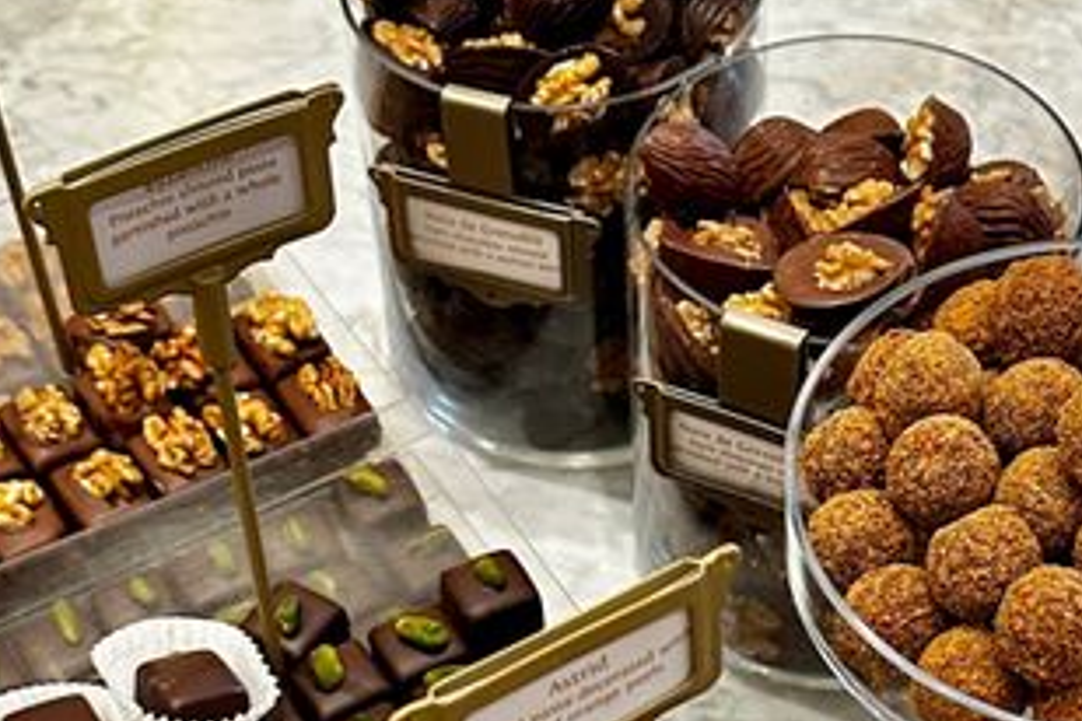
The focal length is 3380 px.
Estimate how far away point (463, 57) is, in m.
0.859
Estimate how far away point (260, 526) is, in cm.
86.6
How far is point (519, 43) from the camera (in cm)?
86.0
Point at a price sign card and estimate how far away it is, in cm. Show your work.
Position in the image: (194, 201)
Opposite edges: (61, 257), (334, 131)
Size in the image = sqrt((334 - 61)^2 + (257 - 131)^2) = 301 px
Physical size: about 6.9 cm
Distance = focal length * physical size / size in the image = 3380 * 6.9 / 301 = 77.5 cm
